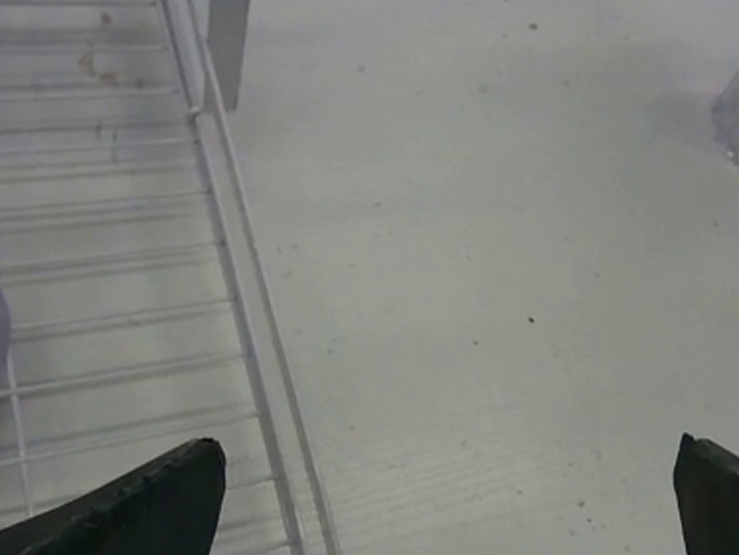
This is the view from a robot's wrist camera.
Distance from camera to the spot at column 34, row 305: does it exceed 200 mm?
yes
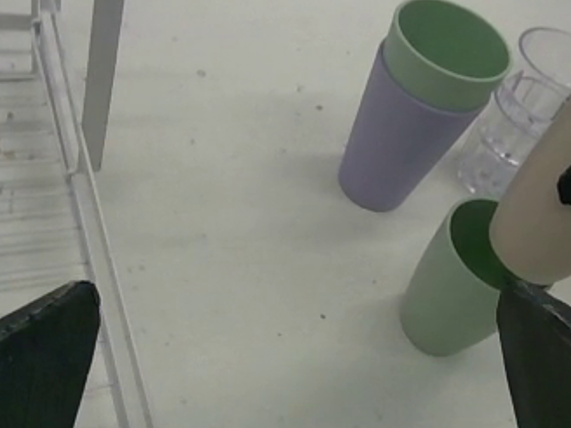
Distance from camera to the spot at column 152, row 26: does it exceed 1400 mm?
no
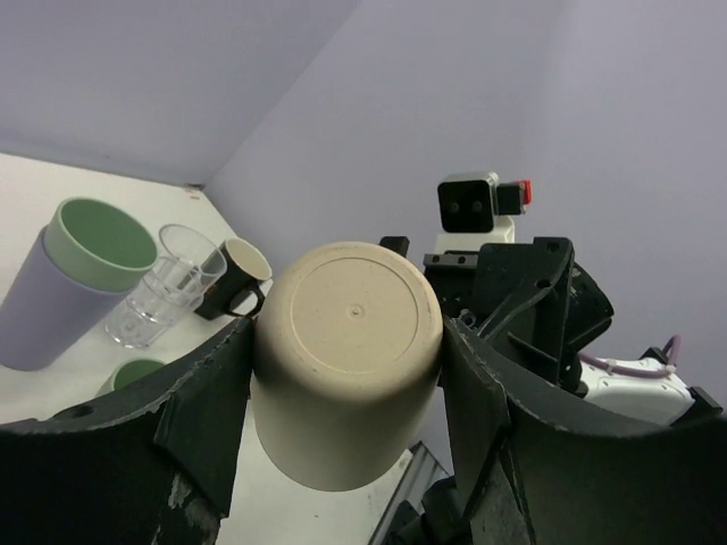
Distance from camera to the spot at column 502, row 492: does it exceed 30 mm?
yes
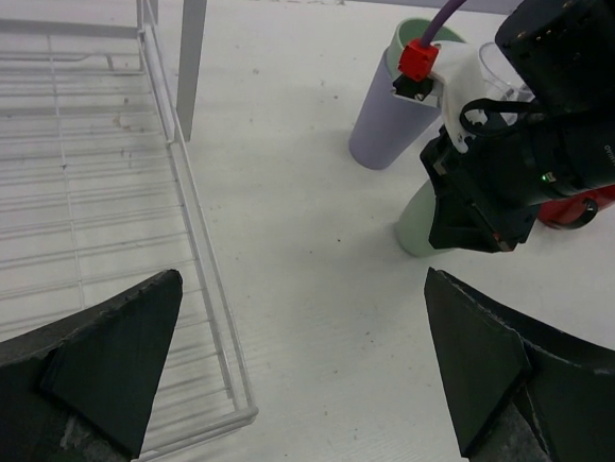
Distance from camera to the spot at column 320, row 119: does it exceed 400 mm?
yes
